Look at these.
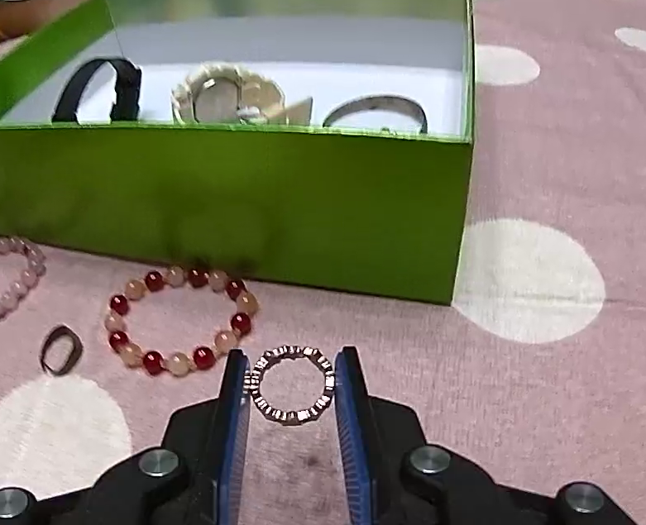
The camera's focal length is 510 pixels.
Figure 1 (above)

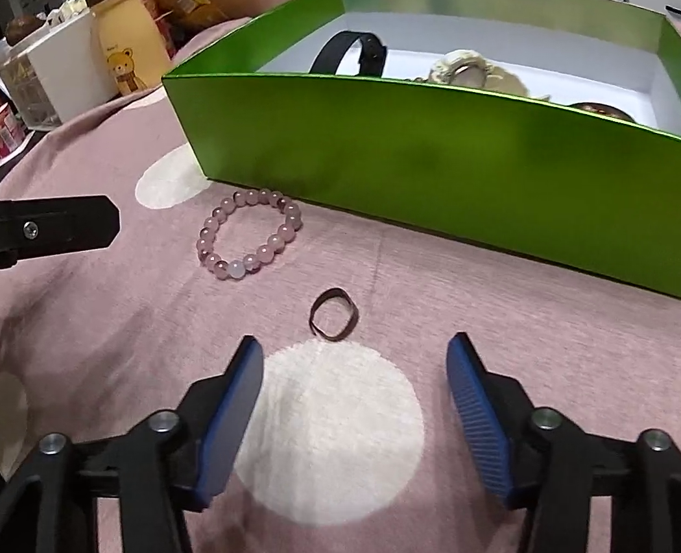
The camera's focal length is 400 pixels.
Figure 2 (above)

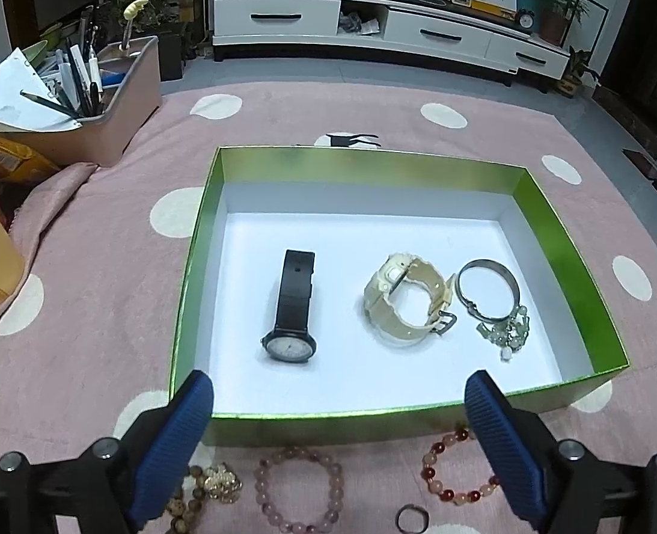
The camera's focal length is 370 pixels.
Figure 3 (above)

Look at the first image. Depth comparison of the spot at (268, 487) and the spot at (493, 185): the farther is the spot at (493, 185).
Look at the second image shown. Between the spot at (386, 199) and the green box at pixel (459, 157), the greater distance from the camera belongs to the spot at (386, 199).
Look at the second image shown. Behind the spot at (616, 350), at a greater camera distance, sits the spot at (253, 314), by 43 mm.
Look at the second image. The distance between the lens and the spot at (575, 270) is 150 mm.
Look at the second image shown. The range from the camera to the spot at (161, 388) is 151 mm.
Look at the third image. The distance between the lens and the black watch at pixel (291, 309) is 216 mm.
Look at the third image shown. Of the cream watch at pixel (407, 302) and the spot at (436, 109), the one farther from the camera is the spot at (436, 109).
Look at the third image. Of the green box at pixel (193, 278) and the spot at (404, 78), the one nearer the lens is the green box at pixel (193, 278).
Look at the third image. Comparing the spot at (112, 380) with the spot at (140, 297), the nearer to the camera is the spot at (112, 380).
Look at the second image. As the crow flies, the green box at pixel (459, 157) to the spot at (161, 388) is 150 mm.
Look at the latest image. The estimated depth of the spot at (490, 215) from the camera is 346 mm.
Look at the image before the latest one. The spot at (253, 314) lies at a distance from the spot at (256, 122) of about 87 mm.
